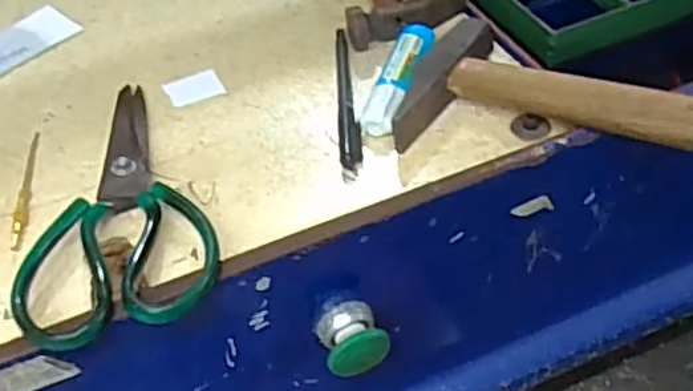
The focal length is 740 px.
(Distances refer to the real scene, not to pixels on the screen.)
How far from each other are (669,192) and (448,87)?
170 millimetres

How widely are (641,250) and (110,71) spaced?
15.71 inches

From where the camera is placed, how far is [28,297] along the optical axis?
38.9cm

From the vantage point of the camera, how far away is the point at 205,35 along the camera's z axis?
0.56 metres

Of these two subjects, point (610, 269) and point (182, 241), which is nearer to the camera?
point (182, 241)

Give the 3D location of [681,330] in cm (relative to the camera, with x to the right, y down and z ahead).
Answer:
(31.7, 12.7, 70.2)

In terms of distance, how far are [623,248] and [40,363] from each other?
0.38 metres

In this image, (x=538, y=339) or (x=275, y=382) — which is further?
(x=538, y=339)

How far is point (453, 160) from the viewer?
1.425 ft

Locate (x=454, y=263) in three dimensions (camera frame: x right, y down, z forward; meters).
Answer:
(0.066, 0.042, 0.456)

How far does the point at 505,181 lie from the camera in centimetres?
41.9

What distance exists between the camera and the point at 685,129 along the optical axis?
388 millimetres

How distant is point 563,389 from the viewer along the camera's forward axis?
0.67 meters

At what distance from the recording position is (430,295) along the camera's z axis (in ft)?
1.57

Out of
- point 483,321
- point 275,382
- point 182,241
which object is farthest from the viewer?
point 483,321

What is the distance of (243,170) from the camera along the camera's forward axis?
1.476ft

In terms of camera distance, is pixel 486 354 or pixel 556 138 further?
pixel 486 354

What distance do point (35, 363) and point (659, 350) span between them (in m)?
0.55

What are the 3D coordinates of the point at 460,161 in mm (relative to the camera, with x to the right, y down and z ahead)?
(66, -20, 433)

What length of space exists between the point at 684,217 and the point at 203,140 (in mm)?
334

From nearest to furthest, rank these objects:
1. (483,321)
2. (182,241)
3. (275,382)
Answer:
(182,241) → (275,382) → (483,321)

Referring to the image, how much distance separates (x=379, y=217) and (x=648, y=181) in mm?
193

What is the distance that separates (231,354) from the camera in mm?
424
